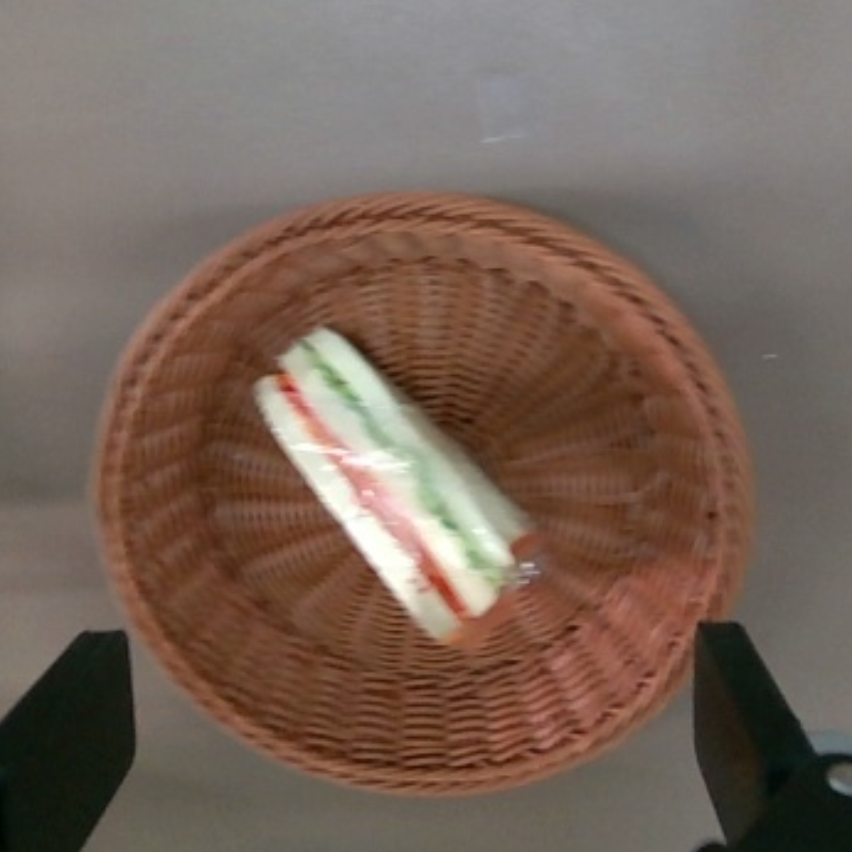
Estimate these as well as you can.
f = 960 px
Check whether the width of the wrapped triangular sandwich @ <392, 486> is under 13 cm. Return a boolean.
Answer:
True
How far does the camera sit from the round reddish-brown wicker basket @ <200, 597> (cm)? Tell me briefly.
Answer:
The round reddish-brown wicker basket @ <200, 597> is at a depth of 47.4 cm.
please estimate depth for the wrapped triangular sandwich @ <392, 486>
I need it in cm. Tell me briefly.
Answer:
The distance from the camera to the wrapped triangular sandwich @ <392, 486> is 39.1 cm.
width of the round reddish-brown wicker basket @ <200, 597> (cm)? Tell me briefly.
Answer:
The round reddish-brown wicker basket @ <200, 597> has a width of 30.0 cm.
